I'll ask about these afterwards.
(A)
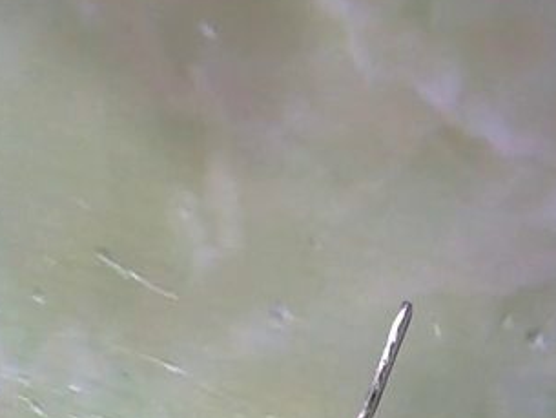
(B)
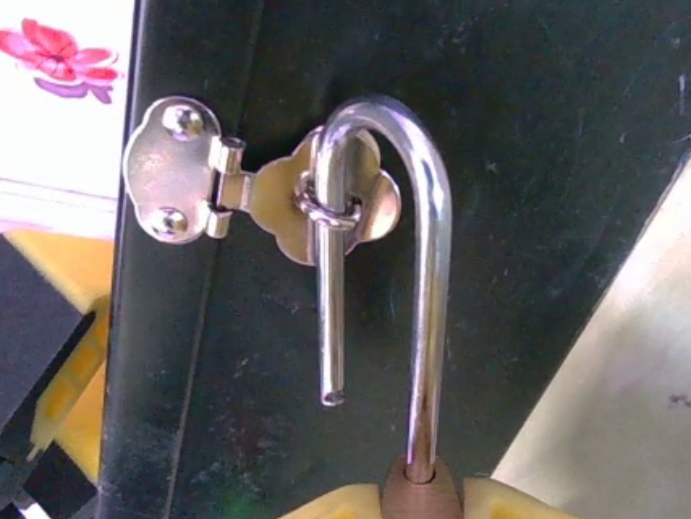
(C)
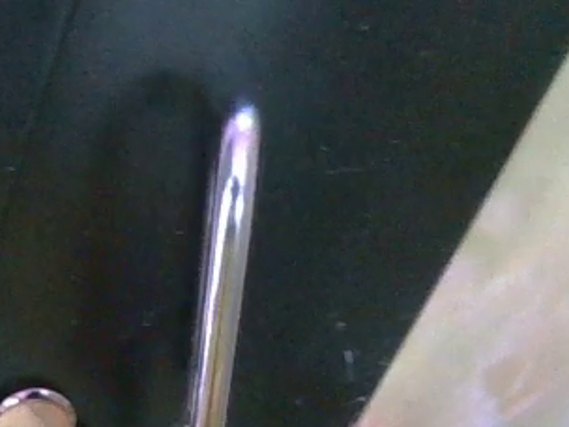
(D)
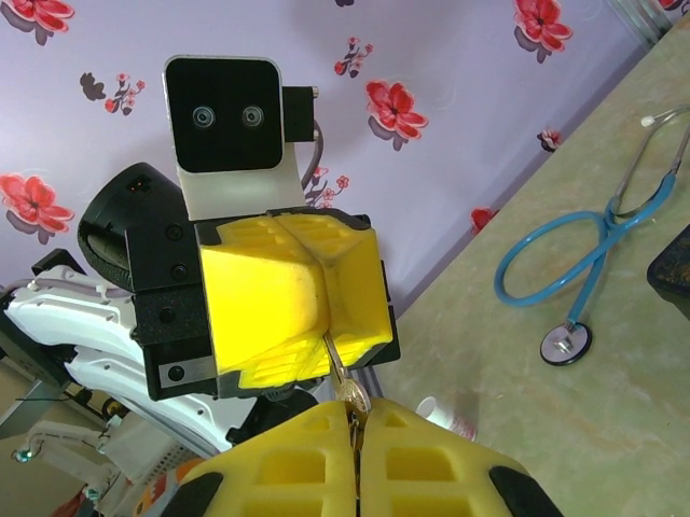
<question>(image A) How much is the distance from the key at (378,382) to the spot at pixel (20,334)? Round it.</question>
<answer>6 cm.</answer>
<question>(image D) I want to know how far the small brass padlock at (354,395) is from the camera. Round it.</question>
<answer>9 cm.</answer>
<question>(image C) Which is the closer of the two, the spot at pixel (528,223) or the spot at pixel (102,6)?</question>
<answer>The spot at pixel (102,6).</answer>
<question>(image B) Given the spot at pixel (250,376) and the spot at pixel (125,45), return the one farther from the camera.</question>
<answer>The spot at pixel (125,45).</answer>
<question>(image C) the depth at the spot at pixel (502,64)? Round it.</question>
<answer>11 cm.</answer>
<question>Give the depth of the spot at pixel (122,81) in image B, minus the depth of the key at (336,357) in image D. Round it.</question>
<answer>57 cm.</answer>
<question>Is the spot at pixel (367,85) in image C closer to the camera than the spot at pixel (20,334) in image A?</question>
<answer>Yes.</answer>
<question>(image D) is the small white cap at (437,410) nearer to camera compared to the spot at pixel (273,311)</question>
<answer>No.</answer>
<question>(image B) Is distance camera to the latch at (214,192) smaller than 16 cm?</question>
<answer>Yes.</answer>
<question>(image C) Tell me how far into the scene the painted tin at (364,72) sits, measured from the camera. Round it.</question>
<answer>11 cm.</answer>
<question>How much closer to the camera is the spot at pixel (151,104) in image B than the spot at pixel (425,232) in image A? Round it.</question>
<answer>3 cm.</answer>
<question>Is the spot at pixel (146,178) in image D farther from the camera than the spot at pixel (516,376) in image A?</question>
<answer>Yes.</answer>
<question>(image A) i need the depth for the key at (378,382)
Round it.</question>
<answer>11 cm.</answer>
